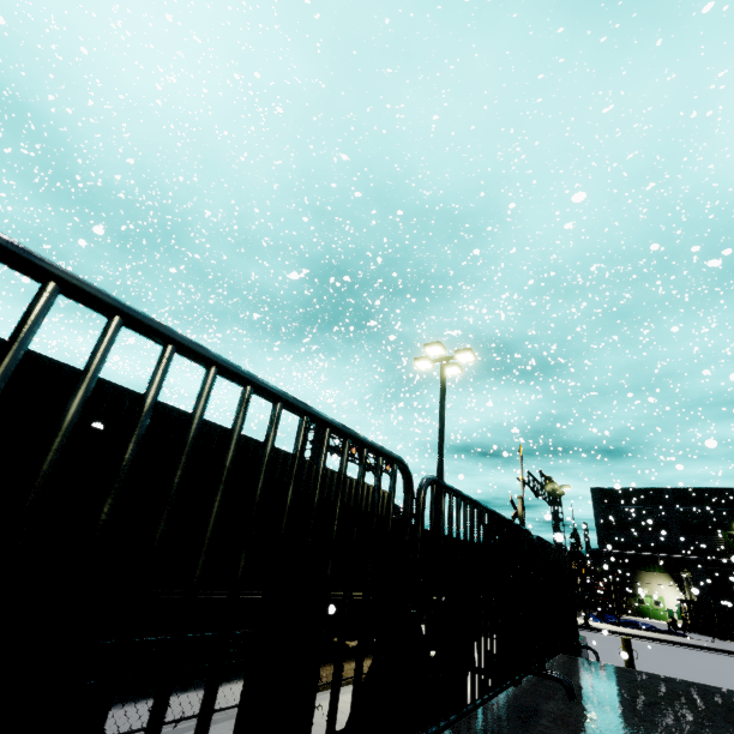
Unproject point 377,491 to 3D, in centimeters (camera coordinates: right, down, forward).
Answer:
(3, 40, 120)

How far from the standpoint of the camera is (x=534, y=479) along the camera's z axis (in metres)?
26.8

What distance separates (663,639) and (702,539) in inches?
1241

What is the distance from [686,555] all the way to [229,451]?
200 ft

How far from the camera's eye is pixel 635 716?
2221 mm

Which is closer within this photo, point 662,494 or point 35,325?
point 35,325

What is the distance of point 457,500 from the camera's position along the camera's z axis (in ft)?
5.79

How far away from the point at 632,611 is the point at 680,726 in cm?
5893

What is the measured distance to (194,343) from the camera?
74cm

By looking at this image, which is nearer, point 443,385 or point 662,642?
point 443,385

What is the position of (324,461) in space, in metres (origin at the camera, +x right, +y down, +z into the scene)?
(-0.11, 0.25, 1.01)

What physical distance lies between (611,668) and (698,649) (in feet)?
90.0

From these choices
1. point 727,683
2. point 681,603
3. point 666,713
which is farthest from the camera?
point 681,603

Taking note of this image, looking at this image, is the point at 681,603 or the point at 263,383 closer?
the point at 263,383

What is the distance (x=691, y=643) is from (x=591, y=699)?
2926 cm

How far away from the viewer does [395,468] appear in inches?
51.8

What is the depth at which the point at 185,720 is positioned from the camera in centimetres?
498

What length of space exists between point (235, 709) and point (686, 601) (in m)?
43.8

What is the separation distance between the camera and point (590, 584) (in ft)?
123

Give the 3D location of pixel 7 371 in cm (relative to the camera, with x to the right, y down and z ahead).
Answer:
(-47, 1, 51)

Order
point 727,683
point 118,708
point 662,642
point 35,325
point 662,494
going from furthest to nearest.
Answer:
point 662,494, point 662,642, point 727,683, point 118,708, point 35,325

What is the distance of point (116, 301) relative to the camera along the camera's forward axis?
637 millimetres

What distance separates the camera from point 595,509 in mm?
51339
